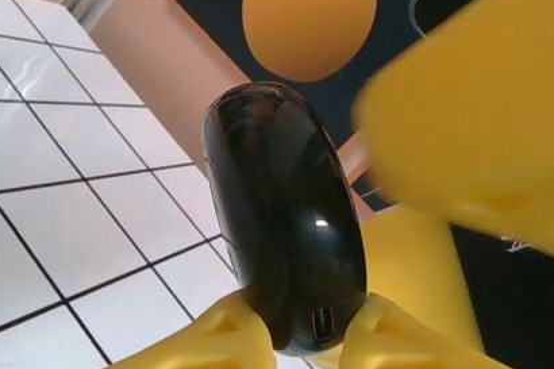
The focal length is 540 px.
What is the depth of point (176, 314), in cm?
43.9
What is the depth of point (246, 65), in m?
0.707
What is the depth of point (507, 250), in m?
0.153
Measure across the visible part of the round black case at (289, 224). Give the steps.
Real size: about 4.5 cm
Endpoints: (246, 84), (327, 347)
Apparent size = sqrt((327 - 246)^2 + (347 - 84)^2) = 275 px
